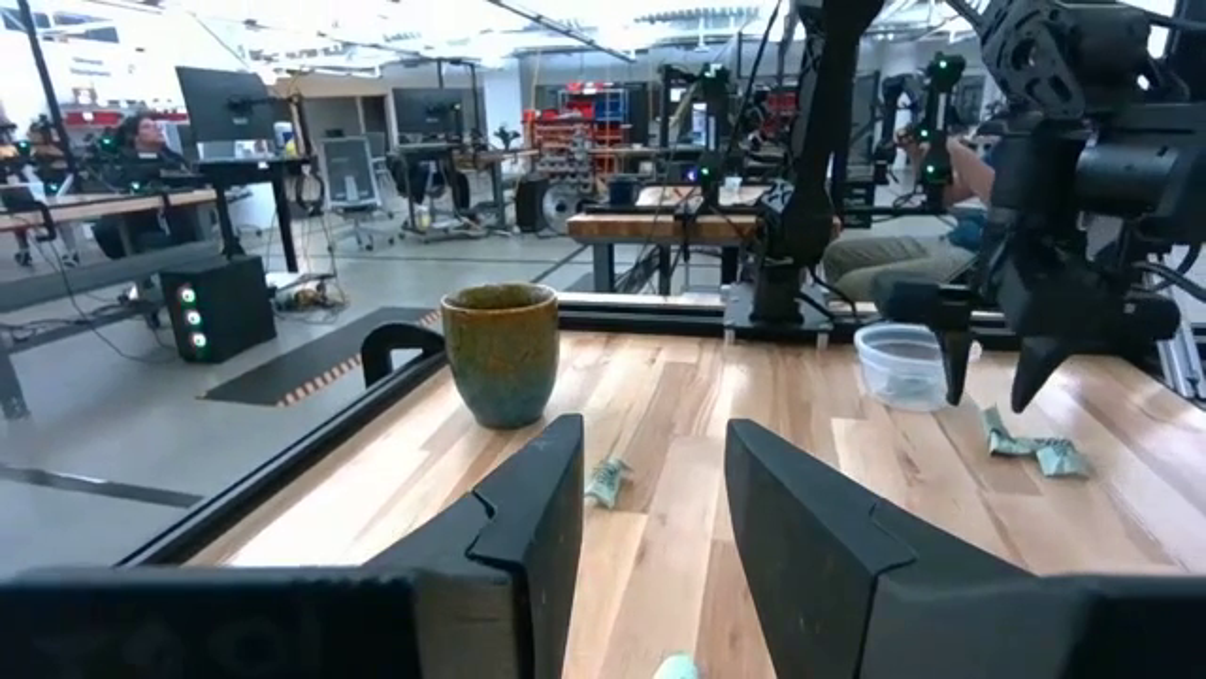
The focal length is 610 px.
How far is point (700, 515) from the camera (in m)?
0.418
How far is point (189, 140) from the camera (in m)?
3.385
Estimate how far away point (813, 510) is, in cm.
7.0
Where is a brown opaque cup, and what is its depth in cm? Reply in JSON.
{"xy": [500, 317], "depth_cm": 49.7}
